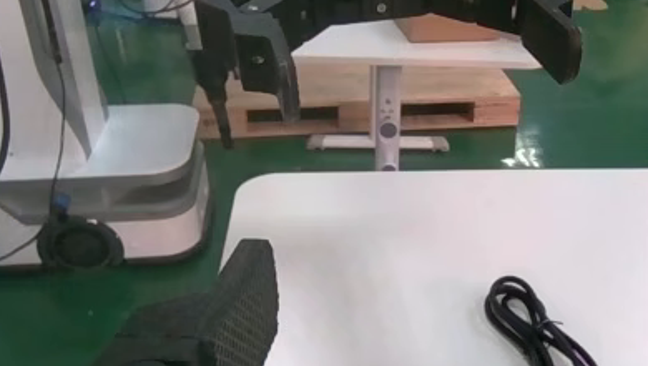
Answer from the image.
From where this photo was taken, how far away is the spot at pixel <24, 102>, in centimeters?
Somewhere near 167.2 centimeters.
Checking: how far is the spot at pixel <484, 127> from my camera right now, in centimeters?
The depth is 270.6 centimeters.
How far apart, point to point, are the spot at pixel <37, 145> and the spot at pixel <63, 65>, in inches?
About 8.0 inches, straight-line.
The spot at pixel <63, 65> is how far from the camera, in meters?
It's 1.675 meters away.
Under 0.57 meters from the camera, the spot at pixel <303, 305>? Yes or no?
No.
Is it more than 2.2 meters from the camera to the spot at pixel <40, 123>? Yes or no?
No.
